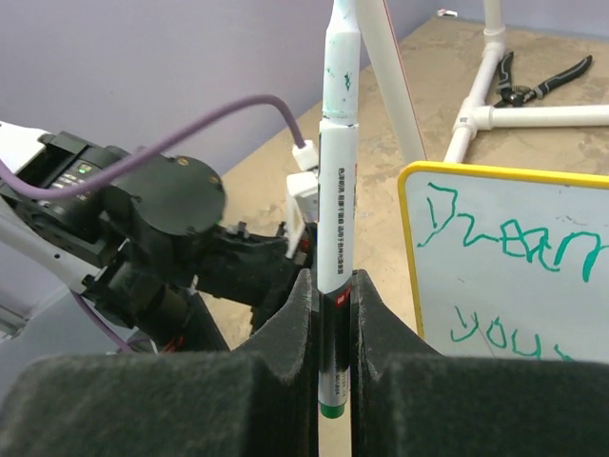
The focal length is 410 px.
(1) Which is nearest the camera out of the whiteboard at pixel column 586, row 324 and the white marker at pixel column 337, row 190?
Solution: The white marker.
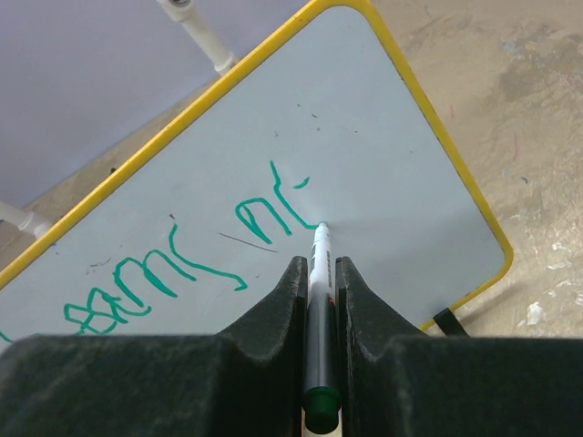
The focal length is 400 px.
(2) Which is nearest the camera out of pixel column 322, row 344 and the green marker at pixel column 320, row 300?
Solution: Pixel column 322, row 344.
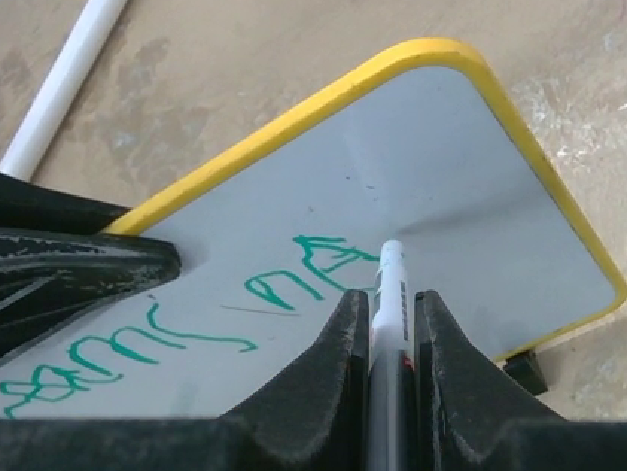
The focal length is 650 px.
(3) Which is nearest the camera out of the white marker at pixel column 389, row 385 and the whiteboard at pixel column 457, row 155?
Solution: The white marker.
